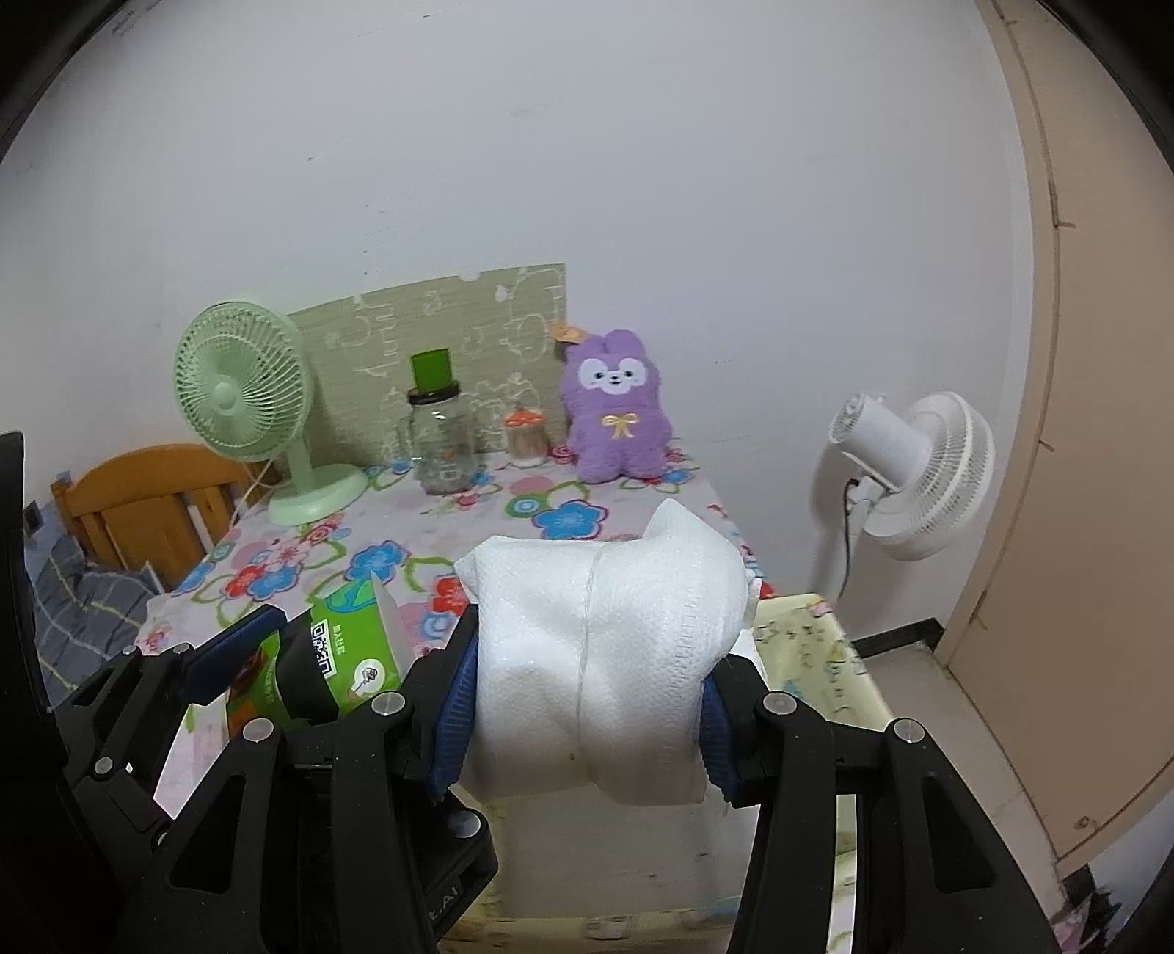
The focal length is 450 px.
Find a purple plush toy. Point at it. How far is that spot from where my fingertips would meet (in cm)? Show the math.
Where the fingertips would meet: pixel (587, 628), depth ≈ 12.9 cm
Purple plush toy: pixel (621, 432), depth ≈ 56.2 cm
Forward = object depth - fingertip depth = 56.2 - 12.9 = 43.3 cm
Right of the fingertips ≈ 4.7 cm
Down from the fingertips ≈ -12.5 cm
Distance = √(forward² + right² + down²) = √(43.3² + 4.7² + (-12.5)²) = 45.3 cm
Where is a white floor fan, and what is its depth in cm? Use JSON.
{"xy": [927, 461], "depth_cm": 53.7}
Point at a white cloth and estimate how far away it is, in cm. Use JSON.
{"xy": [601, 641], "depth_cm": 9.2}
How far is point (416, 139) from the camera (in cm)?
47.0
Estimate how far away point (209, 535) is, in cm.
71.7
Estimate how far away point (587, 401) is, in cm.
57.7
